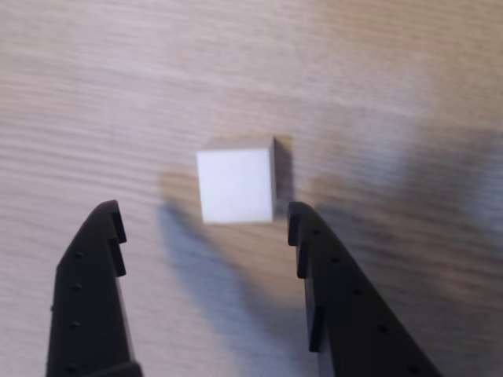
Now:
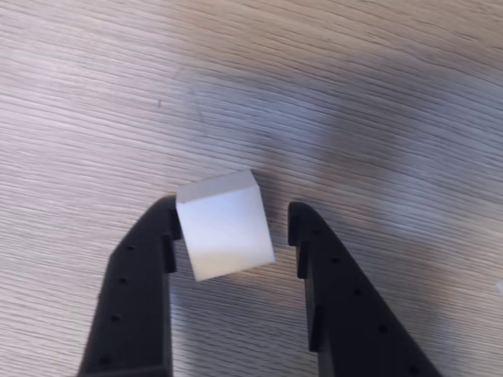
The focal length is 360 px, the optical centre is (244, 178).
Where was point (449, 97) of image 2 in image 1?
out of view
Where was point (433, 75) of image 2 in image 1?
out of view
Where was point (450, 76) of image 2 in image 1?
out of view
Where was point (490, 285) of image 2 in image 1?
out of view
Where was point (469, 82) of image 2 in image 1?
out of view
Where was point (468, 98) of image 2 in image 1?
out of view
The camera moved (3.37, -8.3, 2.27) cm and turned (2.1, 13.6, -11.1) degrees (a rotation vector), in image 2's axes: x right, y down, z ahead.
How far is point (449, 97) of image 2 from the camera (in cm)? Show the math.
Match in image 1: out of view, so can't triangulate
Estimated depth: about 13.3 cm
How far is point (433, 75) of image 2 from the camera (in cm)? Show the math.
Match in image 1: out of view, so can't triangulate
Estimated depth: about 13.2 cm
